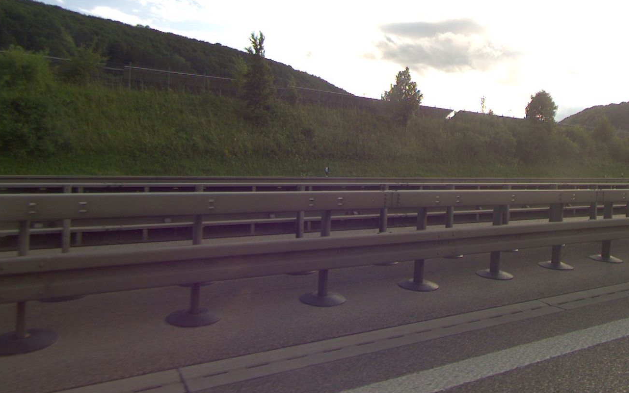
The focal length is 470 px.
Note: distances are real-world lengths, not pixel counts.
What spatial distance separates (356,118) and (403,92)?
5289 millimetres

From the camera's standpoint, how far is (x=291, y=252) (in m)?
4.59

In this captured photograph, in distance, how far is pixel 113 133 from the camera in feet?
91.3

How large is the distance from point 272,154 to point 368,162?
7901mm

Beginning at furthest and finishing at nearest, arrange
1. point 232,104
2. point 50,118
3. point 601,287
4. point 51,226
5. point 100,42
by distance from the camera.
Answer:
point 232,104
point 100,42
point 50,118
point 601,287
point 51,226

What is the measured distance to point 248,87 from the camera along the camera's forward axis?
33.7m

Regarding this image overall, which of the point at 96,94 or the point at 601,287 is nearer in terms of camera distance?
the point at 601,287

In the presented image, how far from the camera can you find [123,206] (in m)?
4.06

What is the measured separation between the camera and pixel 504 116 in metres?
53.3

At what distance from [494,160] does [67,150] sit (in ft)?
119

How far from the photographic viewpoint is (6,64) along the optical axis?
2519cm

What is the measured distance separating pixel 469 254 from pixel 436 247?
214 centimetres

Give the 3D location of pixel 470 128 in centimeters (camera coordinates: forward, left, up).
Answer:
(4695, -1592, 669)

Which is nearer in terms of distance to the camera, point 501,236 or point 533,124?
point 501,236

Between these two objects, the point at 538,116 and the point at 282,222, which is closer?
the point at 282,222

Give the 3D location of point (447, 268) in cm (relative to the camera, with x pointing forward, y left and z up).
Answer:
(634, -180, -94)

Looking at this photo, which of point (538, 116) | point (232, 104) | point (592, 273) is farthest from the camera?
point (538, 116)

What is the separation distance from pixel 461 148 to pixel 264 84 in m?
20.2

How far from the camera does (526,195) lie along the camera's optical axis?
20.9 feet

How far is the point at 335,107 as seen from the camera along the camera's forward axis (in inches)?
1612

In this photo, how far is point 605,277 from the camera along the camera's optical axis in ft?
20.0

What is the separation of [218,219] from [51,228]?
1.74 meters

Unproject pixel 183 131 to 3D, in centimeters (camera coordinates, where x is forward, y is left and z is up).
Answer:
(2993, 798, 387)
